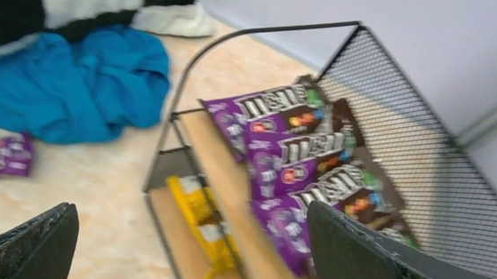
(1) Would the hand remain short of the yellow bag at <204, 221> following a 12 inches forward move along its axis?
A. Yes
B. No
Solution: B
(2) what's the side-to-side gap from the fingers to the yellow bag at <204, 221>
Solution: right 0.2 inches
